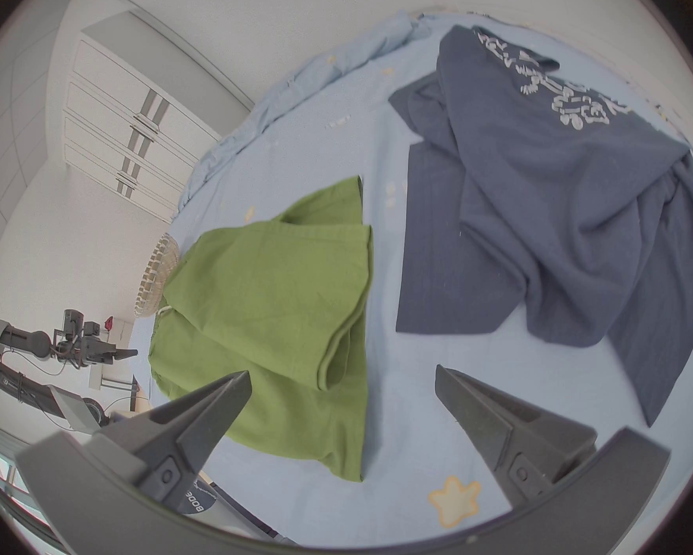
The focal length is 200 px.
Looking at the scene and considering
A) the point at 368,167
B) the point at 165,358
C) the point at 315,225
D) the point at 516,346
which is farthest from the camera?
the point at 165,358

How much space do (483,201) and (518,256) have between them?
49mm

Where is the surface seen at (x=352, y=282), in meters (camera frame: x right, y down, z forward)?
(0.005, 0.004, 0.157)

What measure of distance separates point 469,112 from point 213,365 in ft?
1.329

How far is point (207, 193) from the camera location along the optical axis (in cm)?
67.9

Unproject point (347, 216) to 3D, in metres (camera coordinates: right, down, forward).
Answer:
(0.001, -0.059, 0.194)

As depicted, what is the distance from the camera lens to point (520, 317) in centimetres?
10.0

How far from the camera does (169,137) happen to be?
3.182 feet

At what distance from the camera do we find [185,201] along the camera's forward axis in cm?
94.9

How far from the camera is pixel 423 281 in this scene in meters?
0.139

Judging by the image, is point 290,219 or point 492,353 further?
point 290,219

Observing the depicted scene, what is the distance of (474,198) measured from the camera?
0.432 ft

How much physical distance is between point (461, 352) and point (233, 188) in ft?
1.952

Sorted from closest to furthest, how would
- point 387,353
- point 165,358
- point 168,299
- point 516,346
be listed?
point 516,346 → point 387,353 → point 165,358 → point 168,299

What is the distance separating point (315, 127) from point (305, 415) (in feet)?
1.531

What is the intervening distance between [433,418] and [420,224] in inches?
5.46

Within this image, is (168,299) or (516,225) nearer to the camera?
(516,225)

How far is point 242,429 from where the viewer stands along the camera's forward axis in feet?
0.498

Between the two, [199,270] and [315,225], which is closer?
[315,225]

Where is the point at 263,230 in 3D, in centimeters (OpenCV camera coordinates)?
(-10.2, -5.8, 23.6)

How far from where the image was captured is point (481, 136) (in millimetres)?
139

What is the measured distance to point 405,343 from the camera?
0.436ft

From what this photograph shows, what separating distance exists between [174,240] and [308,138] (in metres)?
0.502
